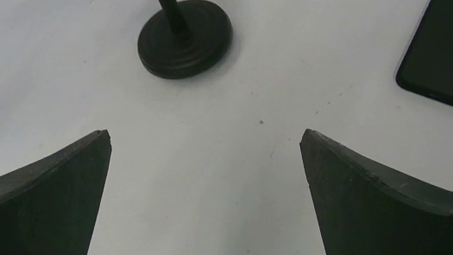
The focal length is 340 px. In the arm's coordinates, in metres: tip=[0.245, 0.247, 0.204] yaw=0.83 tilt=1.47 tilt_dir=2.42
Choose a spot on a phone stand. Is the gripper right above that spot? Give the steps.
Phone stand: at (187, 37)
Where the gripper would land: (261, 230)
Offset right in the image ~ -0.061 m
Offset up in the image ~ 0.209 m
Image right, in the arm's axes = (cos(yaw), sin(yaw)) = (cos(0.83), sin(0.83)) = (0.675, 0.738)
Image up, in the arm's axes = (-sin(yaw), cos(yaw)) = (-0.738, 0.675)
Move = offset right * image right + offset up * image up = -0.061 * (0.675, 0.738) + 0.209 * (-0.738, 0.675) = (-0.195, 0.096) m
New position = tip + move = (0.245, 0.247) + (-0.195, 0.096) = (0.050, 0.343) m
Length of the move = sqrt((-0.195)**2 + 0.096**2) = 0.217 m
Lined up (within 0.02 m)? 0.217 >= 0.02, so no
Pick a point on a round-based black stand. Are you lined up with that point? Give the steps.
Round-based black stand: at (183, 54)
Where the gripper would land: (261, 230)
Offset right in the image ~ -0.066 m
Offset up in the image ~ 0.186 m
Image right, in the arm's axes = (cos(yaw), sin(yaw)) = (cos(0.83), sin(0.83)) = (0.675, 0.738)
Image up, in the arm's axes = (-sin(yaw), cos(yaw)) = (-0.738, 0.675)
Move = offset right * image right + offset up * image up = -0.066 * (0.675, 0.738) + 0.186 * (-0.738, 0.675) = (-0.182, 0.077) m
New position = tip + move = (0.245, 0.247) + (-0.182, 0.077) = (0.063, 0.324) m
Length of the move = sqrt((-0.182)**2 + 0.077**2) = 0.198 m
Lined up (within 0.02 m)? 0.198 >= 0.02, so no
